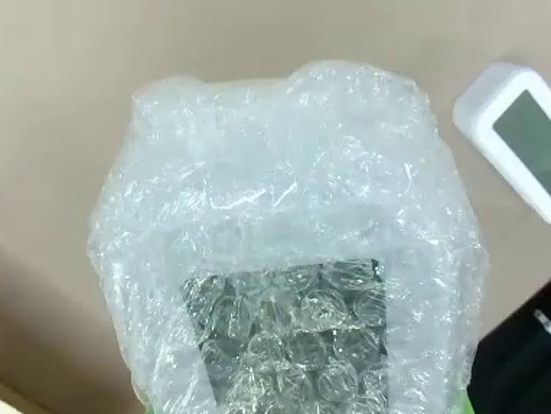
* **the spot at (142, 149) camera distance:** 11 centimetres
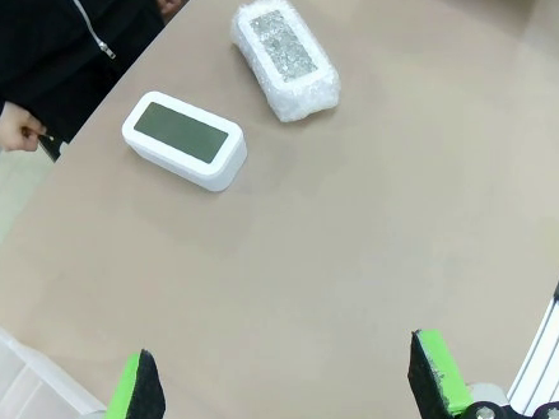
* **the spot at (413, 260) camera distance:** 47 centimetres
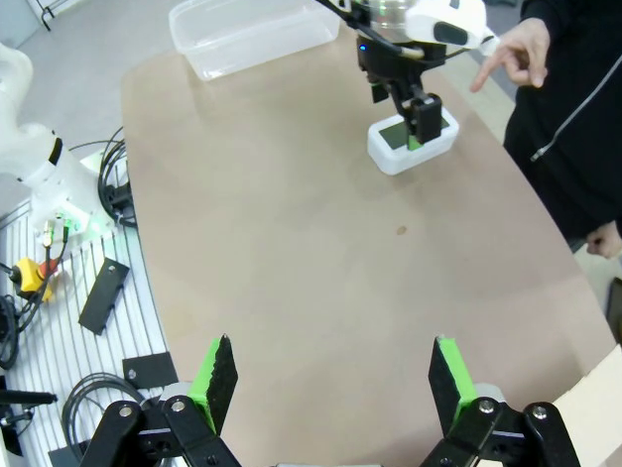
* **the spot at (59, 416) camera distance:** 53 centimetres
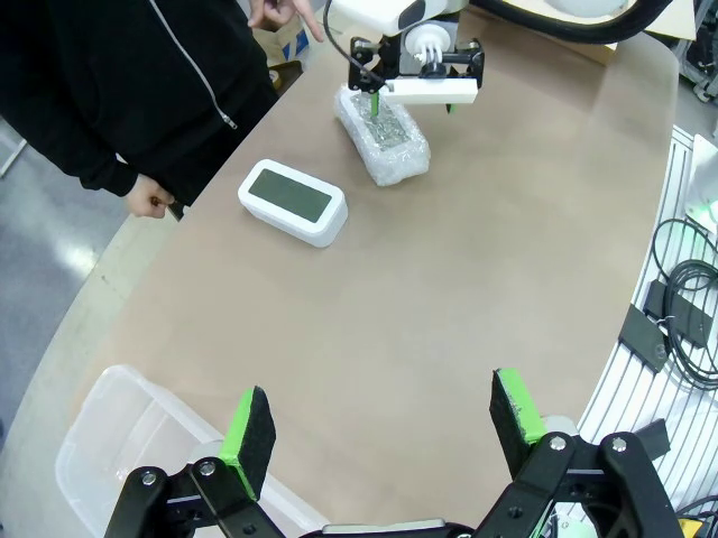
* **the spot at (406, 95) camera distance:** 31 centimetres
